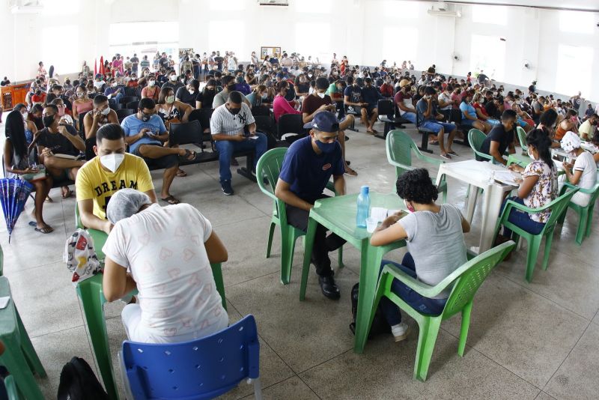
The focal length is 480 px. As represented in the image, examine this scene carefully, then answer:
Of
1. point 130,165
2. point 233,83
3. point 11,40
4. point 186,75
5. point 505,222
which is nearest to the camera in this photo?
point 130,165

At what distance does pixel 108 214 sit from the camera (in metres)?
2.26

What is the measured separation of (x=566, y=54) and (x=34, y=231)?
806 inches

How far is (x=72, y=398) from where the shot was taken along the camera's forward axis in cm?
212

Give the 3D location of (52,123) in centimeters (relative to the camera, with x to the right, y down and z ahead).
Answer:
(-263, -82, 508)

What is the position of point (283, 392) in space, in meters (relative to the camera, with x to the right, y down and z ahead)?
(-0.09, 1.10, 2.71)

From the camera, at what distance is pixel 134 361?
1880 millimetres

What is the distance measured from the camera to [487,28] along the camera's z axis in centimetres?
2188

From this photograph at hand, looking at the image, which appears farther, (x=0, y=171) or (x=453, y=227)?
(x=0, y=171)

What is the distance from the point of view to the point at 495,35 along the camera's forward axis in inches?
854

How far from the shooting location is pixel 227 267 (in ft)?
13.4

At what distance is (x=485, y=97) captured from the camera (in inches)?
444

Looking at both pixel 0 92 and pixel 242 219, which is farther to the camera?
pixel 0 92

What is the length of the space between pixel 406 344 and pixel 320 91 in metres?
4.89

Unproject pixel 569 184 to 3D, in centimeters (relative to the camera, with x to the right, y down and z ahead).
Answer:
(270, -15, 477)

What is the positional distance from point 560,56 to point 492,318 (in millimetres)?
19435

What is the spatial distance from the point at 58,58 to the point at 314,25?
12.9 meters

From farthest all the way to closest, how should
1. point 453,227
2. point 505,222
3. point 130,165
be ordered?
point 505,222 → point 130,165 → point 453,227

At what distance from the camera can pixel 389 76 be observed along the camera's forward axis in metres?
16.4

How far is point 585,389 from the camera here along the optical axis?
2811 mm

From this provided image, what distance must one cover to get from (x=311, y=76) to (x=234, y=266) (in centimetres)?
1336

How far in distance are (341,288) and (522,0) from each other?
1372 cm
